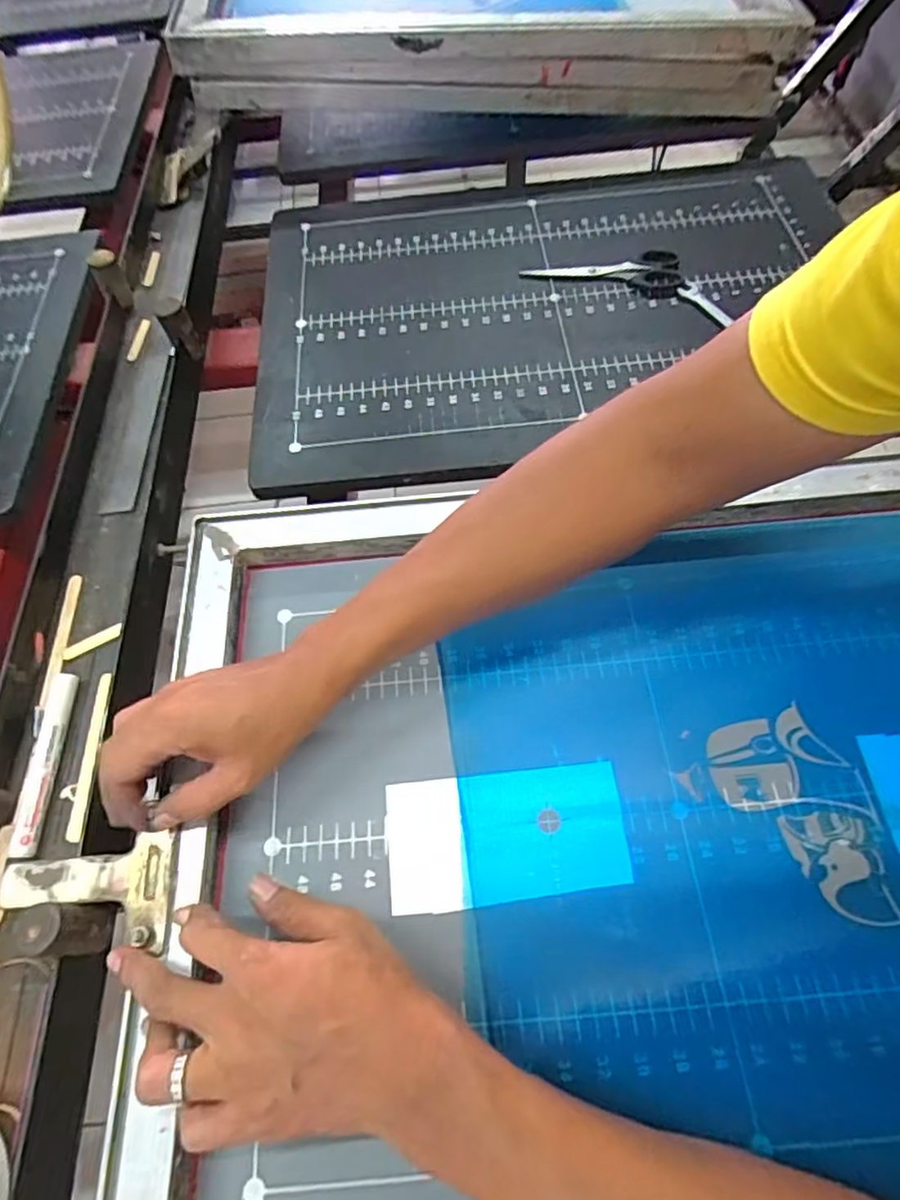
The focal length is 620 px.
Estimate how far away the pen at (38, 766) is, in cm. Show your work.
Edge pixels: (67, 673), (19, 860)
True size across the view ≈ 12.5 cm
Size in pixels = sqrt((67 - 19)^2 + (860 - 673)^2) = 193 px
Depth = focal length * true size / size in pixels = 620 * 12.5 / 193 = 40.2 cm
